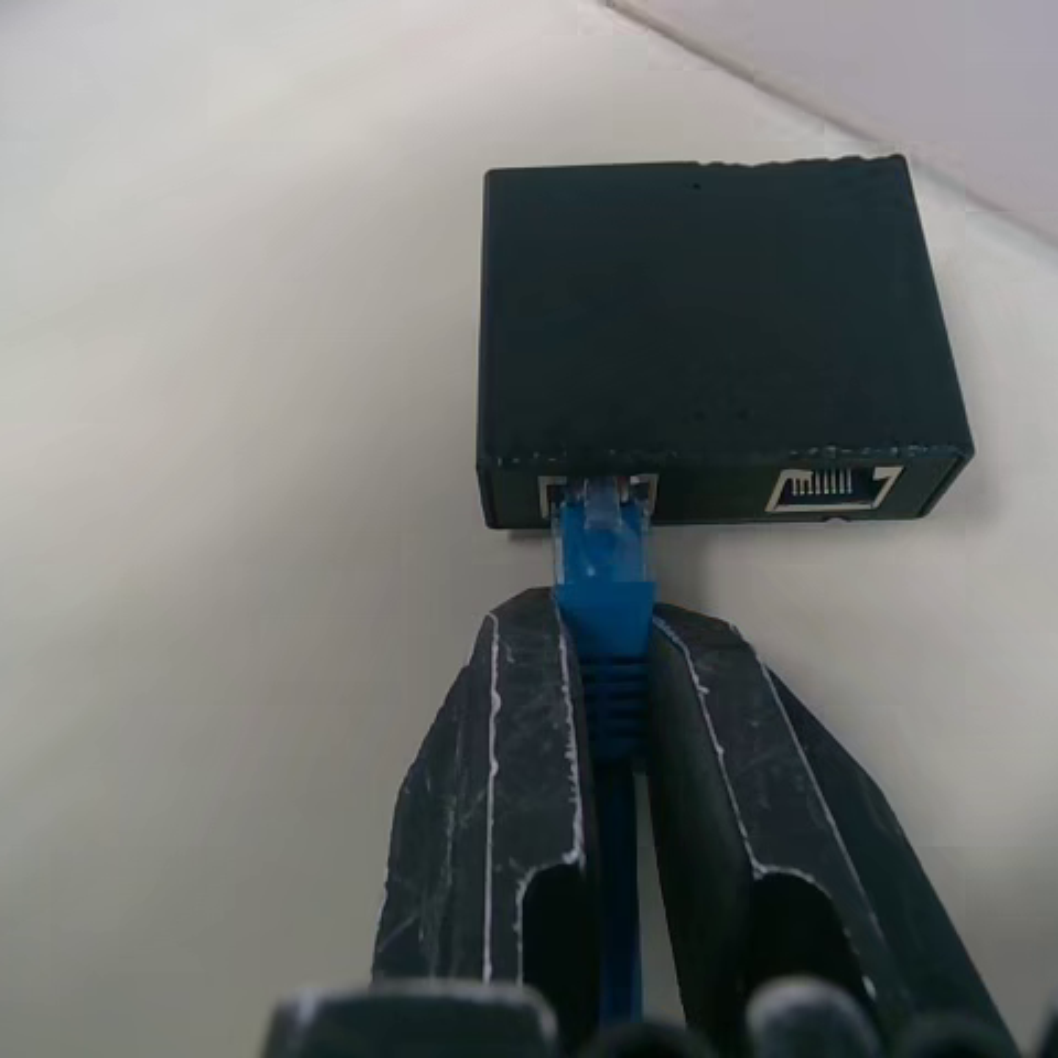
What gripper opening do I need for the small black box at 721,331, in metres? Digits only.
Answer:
0.056
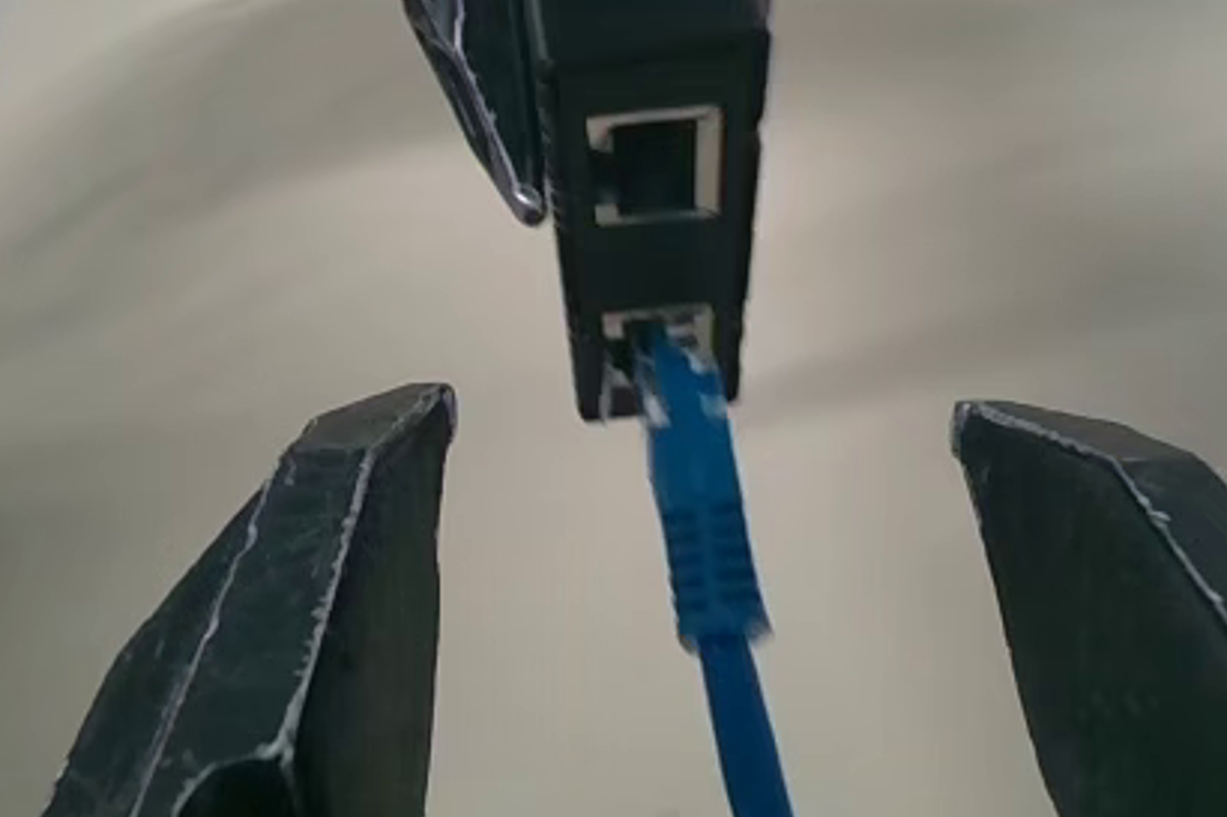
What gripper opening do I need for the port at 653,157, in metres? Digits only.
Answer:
0.012
